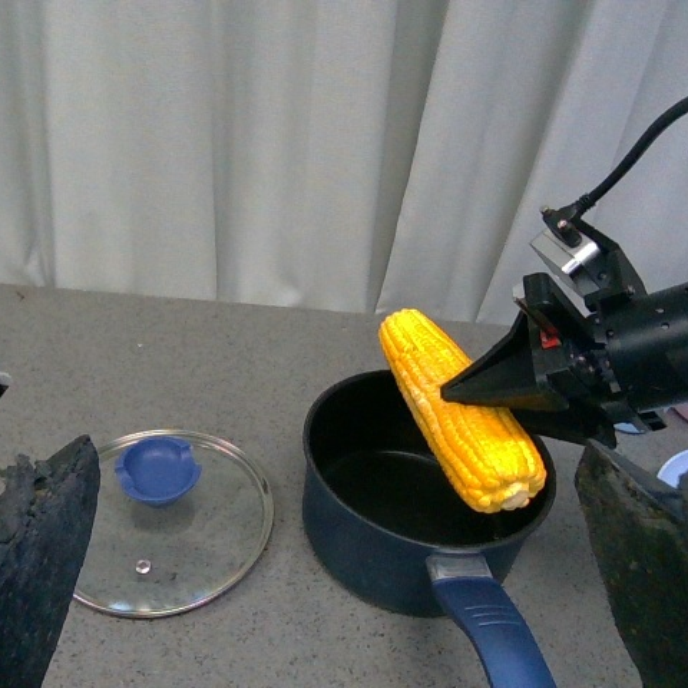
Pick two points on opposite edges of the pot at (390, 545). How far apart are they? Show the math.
True size ≈ 15.1 cm
Opposite edges: (306, 528), (535, 528)
Size in the image = 535 - 306 = 229 px
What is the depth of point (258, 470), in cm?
47.3
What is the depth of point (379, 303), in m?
0.705
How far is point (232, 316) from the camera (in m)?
0.689
